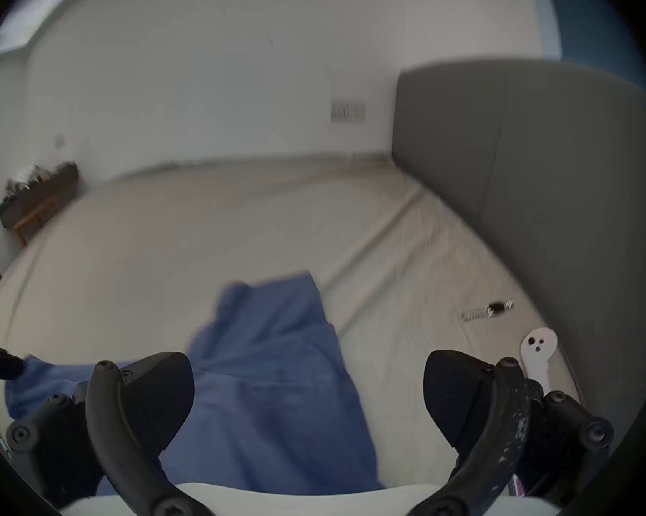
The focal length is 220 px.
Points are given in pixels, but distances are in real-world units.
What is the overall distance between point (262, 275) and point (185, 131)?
44.03 inches

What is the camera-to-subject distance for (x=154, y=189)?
2.365 ft

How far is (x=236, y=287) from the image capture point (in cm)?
32.9

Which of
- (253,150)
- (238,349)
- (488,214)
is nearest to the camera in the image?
(238,349)

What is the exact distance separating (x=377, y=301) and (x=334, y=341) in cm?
9.9

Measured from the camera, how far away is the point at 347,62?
2.552ft

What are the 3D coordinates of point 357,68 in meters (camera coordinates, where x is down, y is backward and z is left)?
(-0.931, -0.796, -0.182)

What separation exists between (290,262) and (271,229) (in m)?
0.126

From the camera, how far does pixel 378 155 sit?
106.7 cm

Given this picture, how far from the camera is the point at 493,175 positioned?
15.46 inches

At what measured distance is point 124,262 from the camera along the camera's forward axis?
0.374m

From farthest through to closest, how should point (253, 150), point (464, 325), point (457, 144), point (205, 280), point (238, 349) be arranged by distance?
point (253, 150), point (457, 144), point (205, 280), point (464, 325), point (238, 349)

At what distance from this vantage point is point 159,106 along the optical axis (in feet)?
2.557

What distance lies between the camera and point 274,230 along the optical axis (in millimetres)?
476

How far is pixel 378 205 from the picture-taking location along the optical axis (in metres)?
0.583

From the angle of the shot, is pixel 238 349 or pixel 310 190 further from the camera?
pixel 310 190

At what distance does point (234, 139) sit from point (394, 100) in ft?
2.877

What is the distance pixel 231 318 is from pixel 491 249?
0.574 meters

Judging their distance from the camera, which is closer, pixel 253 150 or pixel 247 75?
pixel 247 75

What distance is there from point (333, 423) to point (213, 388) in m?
0.142

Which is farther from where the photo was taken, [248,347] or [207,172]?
[207,172]

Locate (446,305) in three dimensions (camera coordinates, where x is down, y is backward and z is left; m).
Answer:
(0.079, -0.321, -0.204)

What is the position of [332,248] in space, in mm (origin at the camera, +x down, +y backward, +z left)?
(-18, -431, -19)
